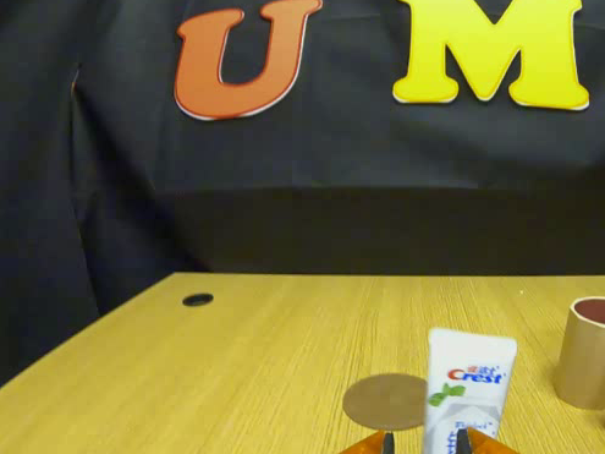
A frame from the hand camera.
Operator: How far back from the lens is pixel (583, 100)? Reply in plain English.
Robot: Pixel (583, 100) sits 555 millimetres from the camera.
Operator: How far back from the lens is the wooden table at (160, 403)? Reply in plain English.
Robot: The wooden table at (160, 403) sits 340 millimetres from the camera.
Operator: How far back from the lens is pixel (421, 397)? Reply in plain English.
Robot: Pixel (421, 397) sits 316 millimetres from the camera.
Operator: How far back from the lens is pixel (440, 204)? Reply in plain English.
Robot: Pixel (440, 204) sits 657 millimetres from the camera.
